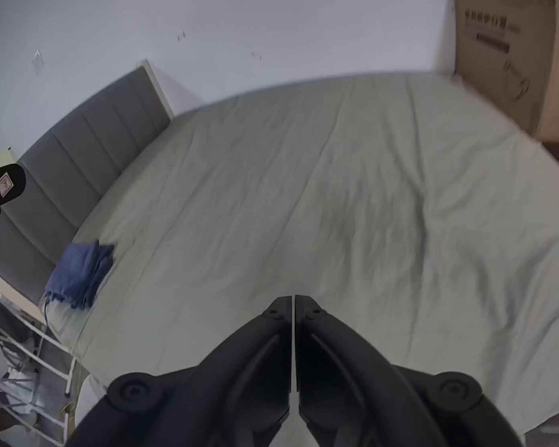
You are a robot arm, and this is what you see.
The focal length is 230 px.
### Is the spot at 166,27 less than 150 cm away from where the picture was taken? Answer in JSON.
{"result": true}

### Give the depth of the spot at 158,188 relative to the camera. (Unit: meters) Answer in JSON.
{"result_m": 0.60}

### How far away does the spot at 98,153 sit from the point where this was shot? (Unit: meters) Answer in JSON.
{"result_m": 0.71}

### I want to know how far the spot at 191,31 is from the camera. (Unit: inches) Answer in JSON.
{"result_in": 30}

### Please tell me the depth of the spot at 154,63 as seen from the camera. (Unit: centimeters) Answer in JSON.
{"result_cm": 90}

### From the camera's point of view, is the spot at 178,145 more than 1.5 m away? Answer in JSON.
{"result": false}

